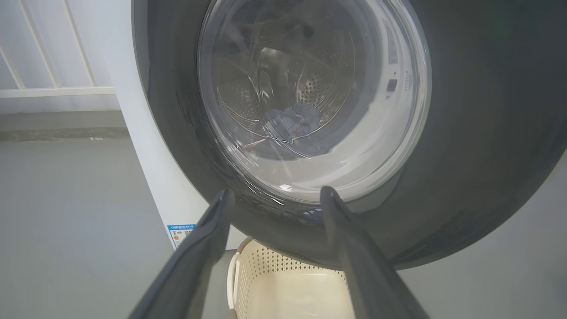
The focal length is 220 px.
### Does the gap between the lens and the spot at (141,236) exceed 200 centimetres?
No.

### Camera-to-spot at (410,279) range? A rough figure will do. Don't use digits.
Fifty-four centimetres.

### What's the range from the camera to the spot at (102,303)? A rough figure will do. Don't use digits.
Forty-six centimetres.

